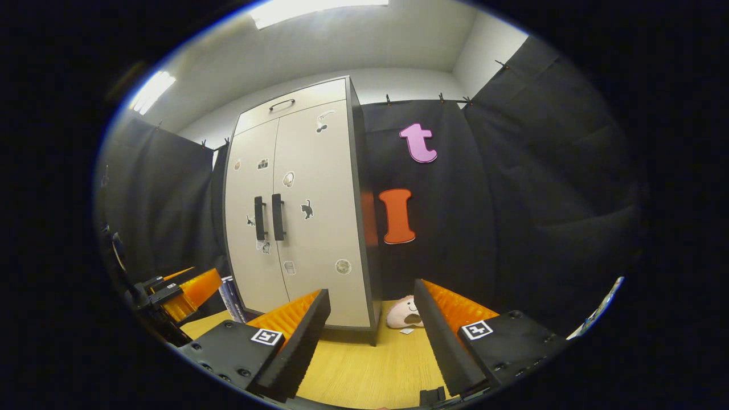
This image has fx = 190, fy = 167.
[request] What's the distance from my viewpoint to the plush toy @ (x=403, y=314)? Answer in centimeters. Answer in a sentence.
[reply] Its depth is about 62.2 cm.
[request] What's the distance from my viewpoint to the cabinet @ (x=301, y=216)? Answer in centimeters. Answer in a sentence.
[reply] Its depth is about 49.9 cm.
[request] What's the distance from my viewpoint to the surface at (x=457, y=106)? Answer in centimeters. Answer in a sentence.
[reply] Its depth is about 96.6 cm.
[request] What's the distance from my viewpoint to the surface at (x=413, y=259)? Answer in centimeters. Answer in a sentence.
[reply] Its depth is about 96.6 cm.
